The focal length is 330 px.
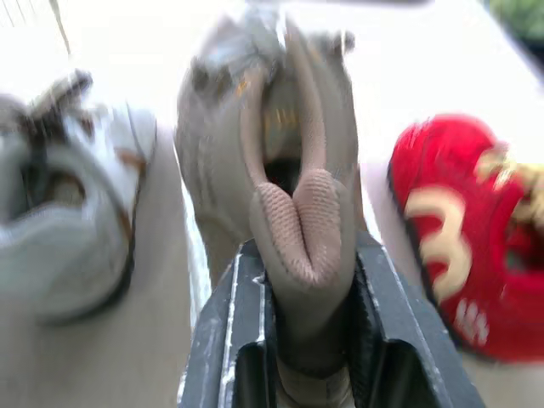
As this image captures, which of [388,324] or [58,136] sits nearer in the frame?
[388,324]

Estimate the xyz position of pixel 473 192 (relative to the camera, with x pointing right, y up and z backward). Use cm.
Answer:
(9.8, 0.7, -16.0)

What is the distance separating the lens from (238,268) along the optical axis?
67mm

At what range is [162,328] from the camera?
0.159 meters

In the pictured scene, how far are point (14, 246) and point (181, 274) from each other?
0.243ft

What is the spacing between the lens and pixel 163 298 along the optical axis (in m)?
0.167

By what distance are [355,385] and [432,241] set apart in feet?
0.422

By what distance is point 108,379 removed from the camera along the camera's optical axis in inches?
5.70

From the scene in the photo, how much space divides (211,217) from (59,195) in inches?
3.32

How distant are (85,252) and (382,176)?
0.585ft

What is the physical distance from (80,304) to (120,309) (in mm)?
18

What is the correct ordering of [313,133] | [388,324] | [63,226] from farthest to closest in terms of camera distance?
1. [63,226]
2. [313,133]
3. [388,324]

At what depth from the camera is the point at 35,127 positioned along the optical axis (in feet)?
0.477

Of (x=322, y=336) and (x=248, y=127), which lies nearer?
(x=322, y=336)

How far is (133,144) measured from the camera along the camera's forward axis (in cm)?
19.1

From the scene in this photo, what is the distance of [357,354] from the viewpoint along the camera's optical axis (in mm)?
64

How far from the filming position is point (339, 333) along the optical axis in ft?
0.226

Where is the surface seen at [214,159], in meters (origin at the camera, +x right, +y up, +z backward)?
(-0.017, 0.014, -0.100)

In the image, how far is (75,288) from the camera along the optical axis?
151 mm

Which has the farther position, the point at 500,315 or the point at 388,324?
the point at 500,315

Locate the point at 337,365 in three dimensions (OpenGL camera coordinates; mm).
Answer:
(15, -36, -74)

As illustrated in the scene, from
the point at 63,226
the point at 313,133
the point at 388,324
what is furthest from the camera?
the point at 63,226

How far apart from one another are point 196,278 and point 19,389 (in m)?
0.086
